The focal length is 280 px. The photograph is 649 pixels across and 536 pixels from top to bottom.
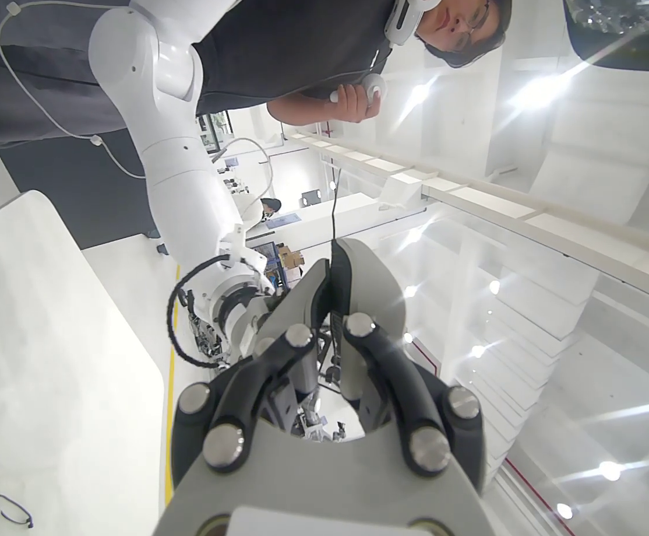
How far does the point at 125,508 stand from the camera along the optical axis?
456 millimetres

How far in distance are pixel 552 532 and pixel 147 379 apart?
5.124m

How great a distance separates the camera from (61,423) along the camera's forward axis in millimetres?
386

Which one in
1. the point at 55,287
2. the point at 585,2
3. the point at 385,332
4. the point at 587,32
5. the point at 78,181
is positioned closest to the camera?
the point at 385,332

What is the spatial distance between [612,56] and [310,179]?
232.27 inches

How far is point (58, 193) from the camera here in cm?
130.5

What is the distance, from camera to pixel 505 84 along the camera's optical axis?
2303 mm

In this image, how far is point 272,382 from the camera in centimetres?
7.9

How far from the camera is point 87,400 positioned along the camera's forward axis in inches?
18.21

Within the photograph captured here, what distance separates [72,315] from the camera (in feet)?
1.616

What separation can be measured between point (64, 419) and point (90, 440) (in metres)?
0.067

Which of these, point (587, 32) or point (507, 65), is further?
point (507, 65)

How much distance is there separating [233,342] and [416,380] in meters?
0.216

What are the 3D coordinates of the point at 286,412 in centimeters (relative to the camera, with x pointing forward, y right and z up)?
(8.6, -1.1, -4.4)

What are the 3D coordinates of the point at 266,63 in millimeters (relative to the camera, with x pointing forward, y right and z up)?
(437, -91, 337)

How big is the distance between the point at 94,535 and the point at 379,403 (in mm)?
573

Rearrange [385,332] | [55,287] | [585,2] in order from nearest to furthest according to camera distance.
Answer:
1. [385,332]
2. [585,2]
3. [55,287]

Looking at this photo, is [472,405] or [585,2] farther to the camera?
[585,2]

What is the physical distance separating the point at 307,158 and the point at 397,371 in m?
6.195

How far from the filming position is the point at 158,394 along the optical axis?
0.750 metres

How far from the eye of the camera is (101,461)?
1.460 ft

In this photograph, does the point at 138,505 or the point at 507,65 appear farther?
the point at 507,65

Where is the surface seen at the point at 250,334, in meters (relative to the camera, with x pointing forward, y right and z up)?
(0.237, -0.060, -0.056)
